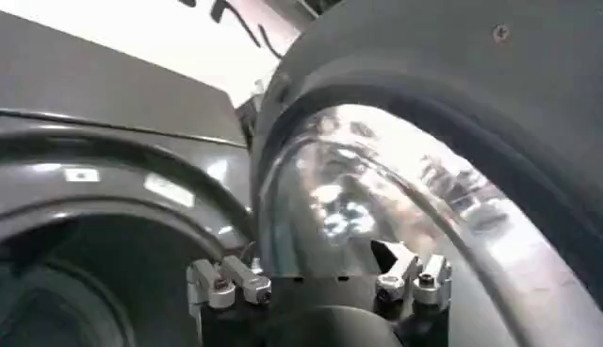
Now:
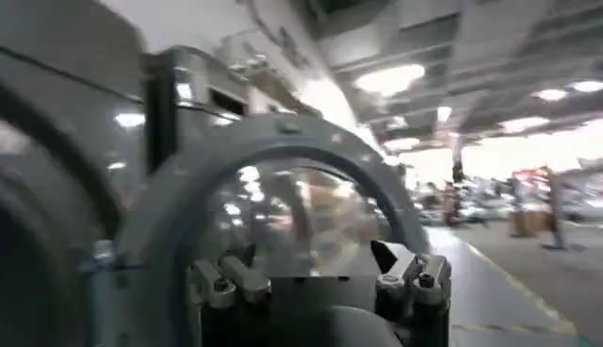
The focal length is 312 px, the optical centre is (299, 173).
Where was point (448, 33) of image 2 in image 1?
out of view
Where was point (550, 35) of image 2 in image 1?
out of view
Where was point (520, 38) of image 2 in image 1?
out of view
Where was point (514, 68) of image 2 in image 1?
out of view
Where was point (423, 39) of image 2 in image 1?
out of view
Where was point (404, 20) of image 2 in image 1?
out of view
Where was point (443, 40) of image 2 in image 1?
out of view
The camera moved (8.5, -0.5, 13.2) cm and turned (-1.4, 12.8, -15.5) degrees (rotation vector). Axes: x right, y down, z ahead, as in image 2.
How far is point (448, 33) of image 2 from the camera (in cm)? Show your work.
Match in image 1: out of view, so can't triangulate
Estimated depth ~ 491.3 cm
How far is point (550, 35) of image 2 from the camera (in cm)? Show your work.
Match in image 1: out of view, so can't triangulate
Estimated depth ~ 477.0 cm
